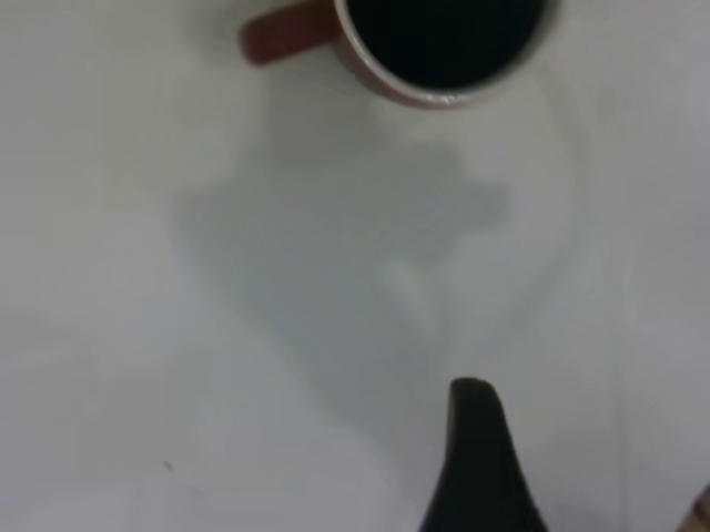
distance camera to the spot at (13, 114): 33.7 cm
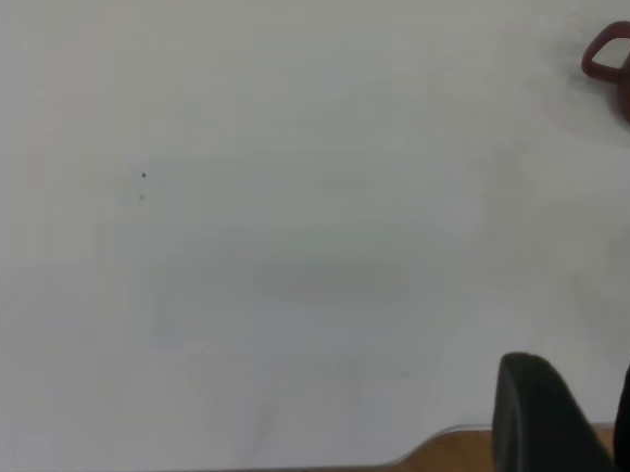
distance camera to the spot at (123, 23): 64.6 cm
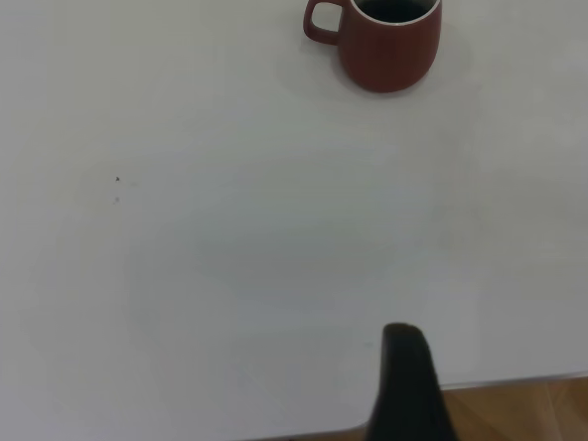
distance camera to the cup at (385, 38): 52.7 cm
